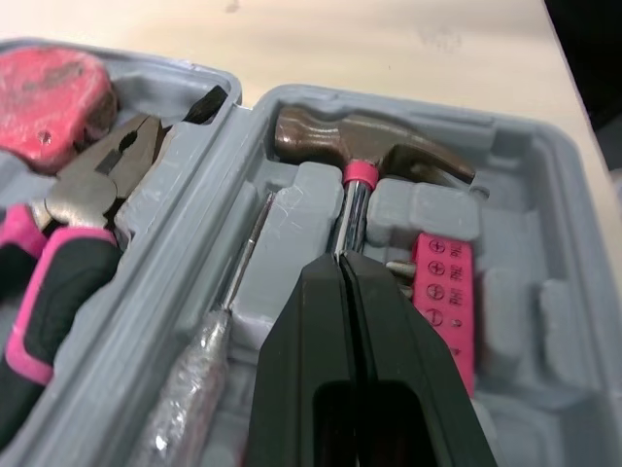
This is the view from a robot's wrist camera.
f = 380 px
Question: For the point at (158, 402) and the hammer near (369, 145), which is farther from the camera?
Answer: That would be the hammer near (369, 145).

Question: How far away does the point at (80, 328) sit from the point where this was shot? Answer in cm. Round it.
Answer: About 10 cm from the camera.

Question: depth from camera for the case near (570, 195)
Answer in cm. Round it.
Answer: I'd estimate 12 cm.

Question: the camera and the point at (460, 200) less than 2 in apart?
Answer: no

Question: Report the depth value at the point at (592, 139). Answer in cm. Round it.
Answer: That's 16 cm.

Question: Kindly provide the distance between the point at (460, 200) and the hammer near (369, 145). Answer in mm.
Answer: Somewhere around 38 mm.

